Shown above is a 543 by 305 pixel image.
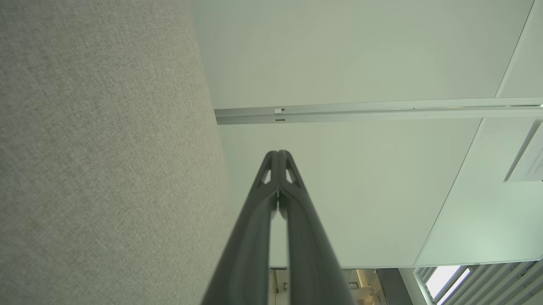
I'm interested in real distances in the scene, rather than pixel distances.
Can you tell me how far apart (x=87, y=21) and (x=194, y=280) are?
32.7 centimetres

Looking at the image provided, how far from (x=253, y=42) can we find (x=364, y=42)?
32.5 centimetres

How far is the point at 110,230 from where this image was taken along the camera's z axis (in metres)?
0.162

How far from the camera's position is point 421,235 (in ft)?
3.232

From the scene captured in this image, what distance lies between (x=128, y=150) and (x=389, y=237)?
1.173 m

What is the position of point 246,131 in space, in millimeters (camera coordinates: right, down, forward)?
(-99, -50, 792)

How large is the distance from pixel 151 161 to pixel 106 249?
0.087 m

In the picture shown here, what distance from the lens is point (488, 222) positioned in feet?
3.007

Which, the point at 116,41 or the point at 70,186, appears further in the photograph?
the point at 116,41

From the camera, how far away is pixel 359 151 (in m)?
0.780

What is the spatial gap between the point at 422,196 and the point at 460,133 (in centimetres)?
30.9

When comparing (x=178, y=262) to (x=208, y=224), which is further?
(x=208, y=224)

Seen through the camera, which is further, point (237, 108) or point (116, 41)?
point (237, 108)

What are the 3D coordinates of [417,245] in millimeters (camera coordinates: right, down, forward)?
(735, 518, 1022)

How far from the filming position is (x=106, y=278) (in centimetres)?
15.6

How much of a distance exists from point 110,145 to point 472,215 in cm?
131.8

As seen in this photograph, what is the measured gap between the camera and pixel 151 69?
21.7cm

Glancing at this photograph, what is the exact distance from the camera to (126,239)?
17.7 centimetres

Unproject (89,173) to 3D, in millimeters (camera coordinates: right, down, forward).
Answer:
(-134, 22, 146)

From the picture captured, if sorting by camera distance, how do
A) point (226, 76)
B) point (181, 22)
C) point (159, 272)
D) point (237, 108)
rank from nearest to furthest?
point (159, 272) < point (181, 22) < point (226, 76) < point (237, 108)

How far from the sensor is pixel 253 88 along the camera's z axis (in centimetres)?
69.3

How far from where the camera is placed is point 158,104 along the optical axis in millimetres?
226

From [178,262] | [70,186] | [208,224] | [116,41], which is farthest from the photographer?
[208,224]
